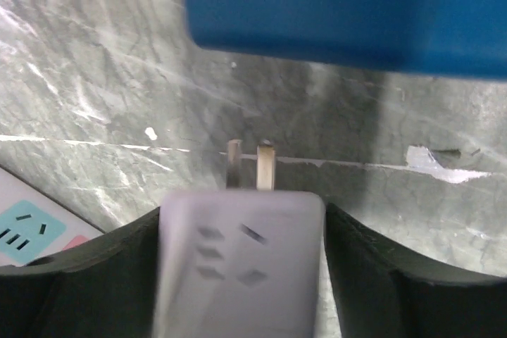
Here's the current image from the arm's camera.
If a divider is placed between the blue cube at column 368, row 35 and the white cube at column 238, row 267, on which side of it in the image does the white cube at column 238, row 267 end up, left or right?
Left
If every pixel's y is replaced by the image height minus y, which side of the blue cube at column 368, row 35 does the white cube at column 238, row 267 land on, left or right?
Left
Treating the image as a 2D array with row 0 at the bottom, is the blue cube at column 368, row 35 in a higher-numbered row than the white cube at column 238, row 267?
Yes
